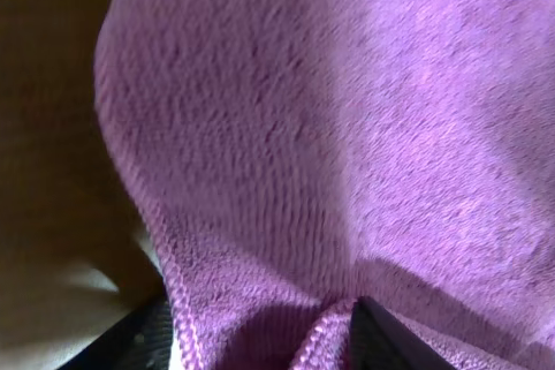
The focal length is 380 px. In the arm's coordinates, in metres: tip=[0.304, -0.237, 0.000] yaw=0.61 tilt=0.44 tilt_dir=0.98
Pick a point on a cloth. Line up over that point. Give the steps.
Cloth: at (370, 146)
Where the gripper would land: (244, 301)
Gap right in the image ≈ 0.035 m
Gap up in the image ≈ 0.040 m
Image right, in the arm's axes = (cos(yaw), sin(yaw)) = (cos(0.61), sin(0.61)) = (0.820, 0.573)
Image up, in the arm's axes = (-sin(yaw), cos(yaw)) = (-0.573, 0.820)
Move = gap right × image right + gap up × image up = 0.035 × (0.820, 0.573) + 0.040 × (-0.573, 0.820) = (0.006, 0.053) m
Goal = tip + move = (0.304, -0.237) + (0.006, 0.053) = (0.310, -0.184) m
Distance to move = √(0.006² + 0.053²) = 0.053 m
Lined up to begin with (within 0.02 m)? 0.053 ≥ 0.02, so no
